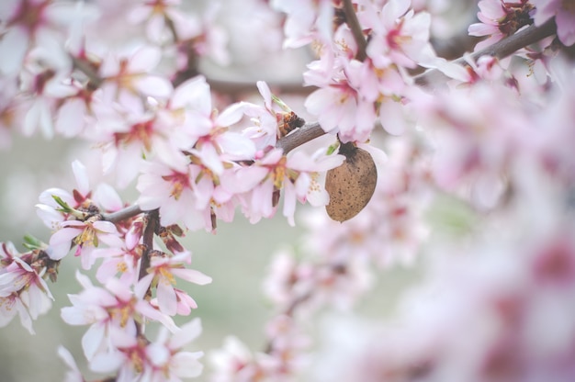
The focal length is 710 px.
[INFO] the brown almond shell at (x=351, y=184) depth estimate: 32 cm
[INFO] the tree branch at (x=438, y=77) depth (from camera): 31 cm
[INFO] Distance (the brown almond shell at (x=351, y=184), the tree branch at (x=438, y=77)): 6 cm
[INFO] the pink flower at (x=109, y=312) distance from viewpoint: 29 cm
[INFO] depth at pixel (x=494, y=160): 22 cm
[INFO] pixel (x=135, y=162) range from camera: 29 cm
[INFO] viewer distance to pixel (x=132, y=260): 30 cm
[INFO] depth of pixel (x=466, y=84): 30 cm
